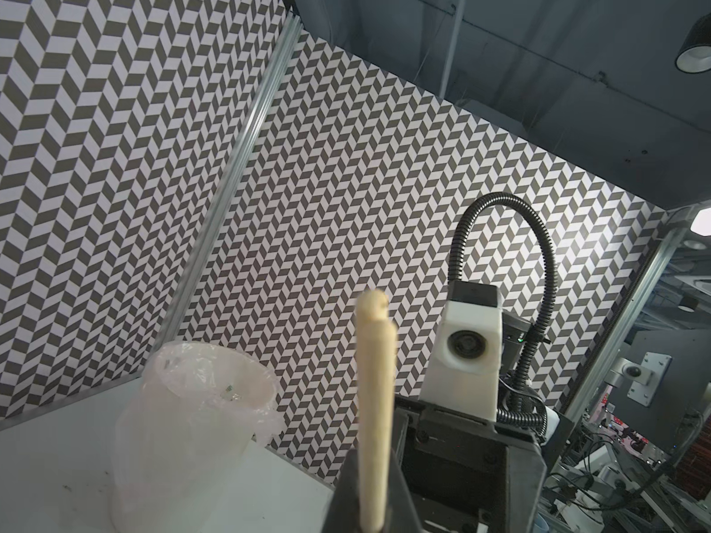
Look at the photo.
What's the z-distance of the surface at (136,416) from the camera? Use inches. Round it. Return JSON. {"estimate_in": 15}
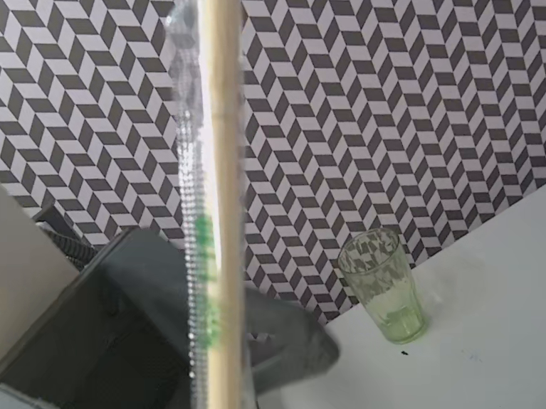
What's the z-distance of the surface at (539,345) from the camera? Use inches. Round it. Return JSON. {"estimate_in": 23}
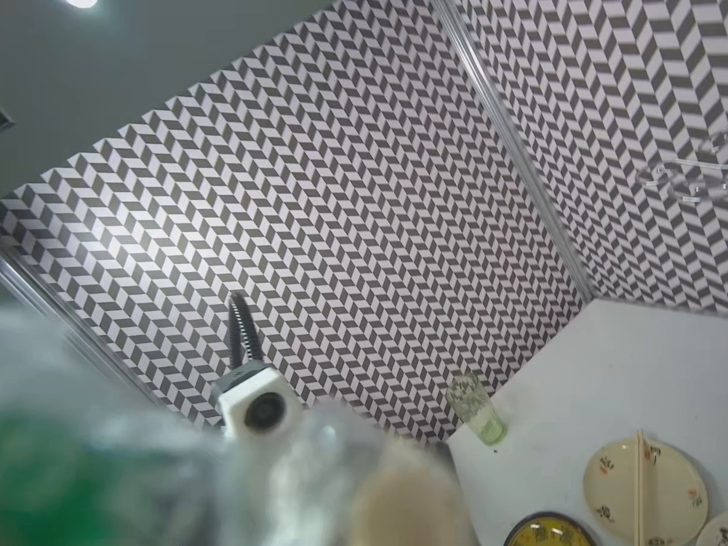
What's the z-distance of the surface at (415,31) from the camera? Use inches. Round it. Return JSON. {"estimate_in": 29}
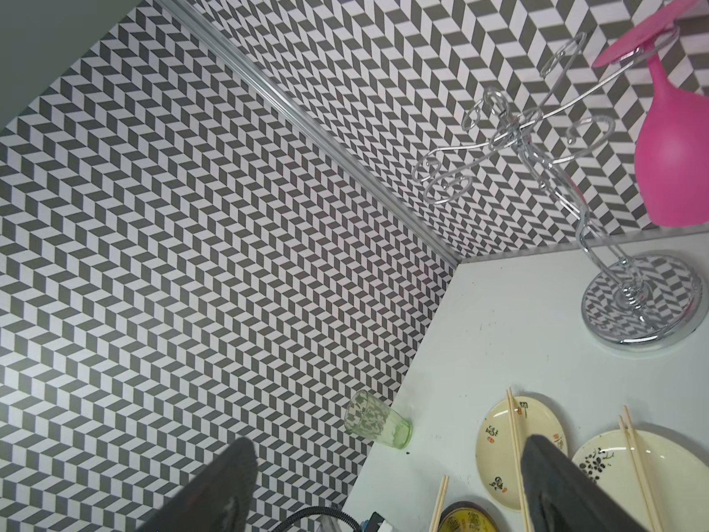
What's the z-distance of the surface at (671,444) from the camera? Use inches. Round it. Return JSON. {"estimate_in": 11}
